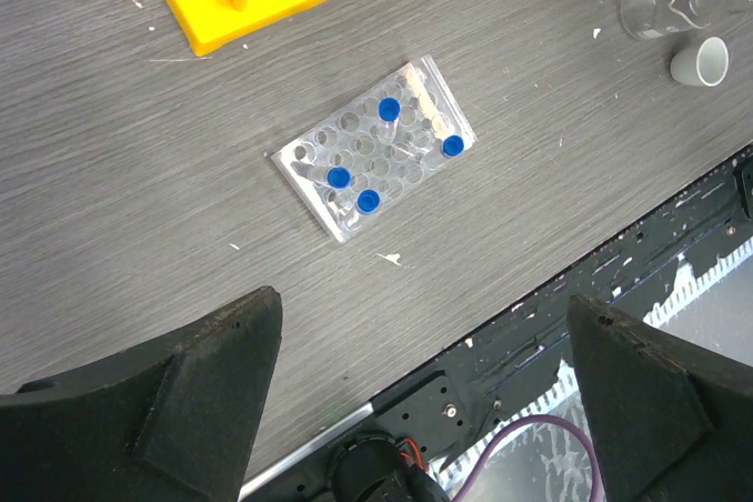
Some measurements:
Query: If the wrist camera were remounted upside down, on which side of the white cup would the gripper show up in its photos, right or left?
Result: Right.
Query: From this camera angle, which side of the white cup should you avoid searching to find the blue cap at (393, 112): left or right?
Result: Right.
